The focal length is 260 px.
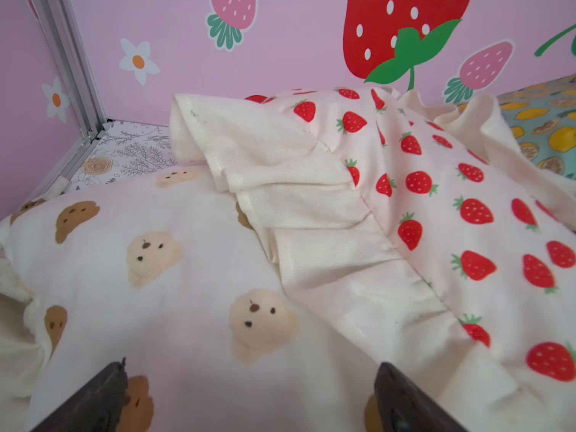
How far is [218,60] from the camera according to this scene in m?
0.387

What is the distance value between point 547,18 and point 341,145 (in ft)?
1.469

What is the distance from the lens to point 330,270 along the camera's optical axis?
15.6cm

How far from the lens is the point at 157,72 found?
1.291ft

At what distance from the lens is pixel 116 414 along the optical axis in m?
0.077

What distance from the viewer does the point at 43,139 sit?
0.340 metres

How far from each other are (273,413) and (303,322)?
4.2cm

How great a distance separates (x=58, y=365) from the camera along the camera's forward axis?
13.1 centimetres

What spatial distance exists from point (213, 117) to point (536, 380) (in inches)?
8.68

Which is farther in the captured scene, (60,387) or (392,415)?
(60,387)

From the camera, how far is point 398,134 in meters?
0.193

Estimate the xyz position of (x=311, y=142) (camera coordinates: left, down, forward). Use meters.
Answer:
(-0.015, -0.048, 0.184)

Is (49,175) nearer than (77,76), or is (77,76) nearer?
(49,175)

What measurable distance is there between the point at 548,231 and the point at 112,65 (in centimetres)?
54.4

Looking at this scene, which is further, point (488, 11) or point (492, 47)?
point (492, 47)

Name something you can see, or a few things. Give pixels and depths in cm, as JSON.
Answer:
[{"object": "bear-face pillowcase", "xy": [173, 267], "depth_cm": 15.9}]

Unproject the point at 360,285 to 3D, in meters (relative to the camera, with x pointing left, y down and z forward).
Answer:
(-0.039, 0.036, 0.146)

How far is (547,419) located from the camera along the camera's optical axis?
0.420 ft
